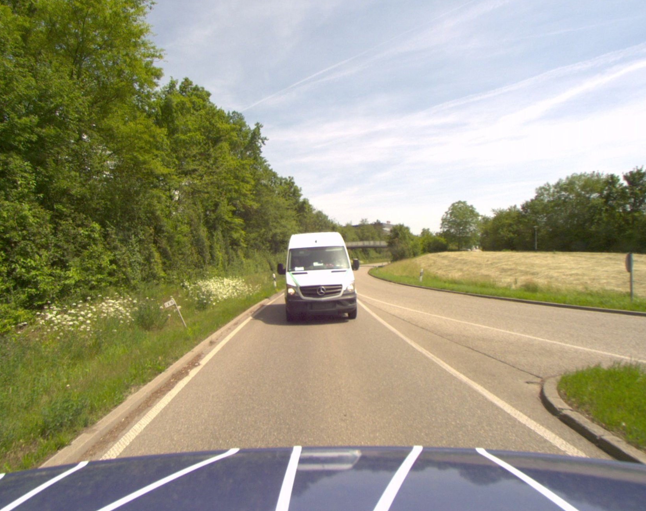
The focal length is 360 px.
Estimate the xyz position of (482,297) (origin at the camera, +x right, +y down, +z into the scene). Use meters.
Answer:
(6.53, 1.76, 15.22)

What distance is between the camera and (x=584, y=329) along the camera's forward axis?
8618mm

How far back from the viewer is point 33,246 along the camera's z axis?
8.59 metres

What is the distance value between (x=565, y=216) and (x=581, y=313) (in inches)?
2024

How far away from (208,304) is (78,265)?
4.54m

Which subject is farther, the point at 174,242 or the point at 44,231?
the point at 174,242

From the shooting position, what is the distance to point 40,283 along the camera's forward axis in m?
8.47

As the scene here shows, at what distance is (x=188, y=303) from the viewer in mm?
13844

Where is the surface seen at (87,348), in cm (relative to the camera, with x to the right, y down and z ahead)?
(-460, 181, 655)

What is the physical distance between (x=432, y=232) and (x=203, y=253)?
64.6 m

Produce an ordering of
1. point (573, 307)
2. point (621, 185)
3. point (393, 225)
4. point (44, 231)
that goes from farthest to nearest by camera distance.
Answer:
1. point (393, 225)
2. point (621, 185)
3. point (573, 307)
4. point (44, 231)

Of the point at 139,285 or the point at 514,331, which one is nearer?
the point at 514,331

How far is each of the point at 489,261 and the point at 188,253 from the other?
24.5 m

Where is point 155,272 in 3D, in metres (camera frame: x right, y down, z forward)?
(-7.03, 0.71, 14.28)

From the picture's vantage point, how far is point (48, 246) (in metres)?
9.28

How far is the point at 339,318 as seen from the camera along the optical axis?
10.8 m

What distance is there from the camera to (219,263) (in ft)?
73.4

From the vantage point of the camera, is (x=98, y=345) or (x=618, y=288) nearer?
(x=98, y=345)

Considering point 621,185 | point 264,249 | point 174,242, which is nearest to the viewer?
point 174,242

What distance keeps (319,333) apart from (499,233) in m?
81.6

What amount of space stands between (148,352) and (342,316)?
626 cm

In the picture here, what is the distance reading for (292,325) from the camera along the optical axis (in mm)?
9758

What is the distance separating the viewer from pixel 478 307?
1263cm
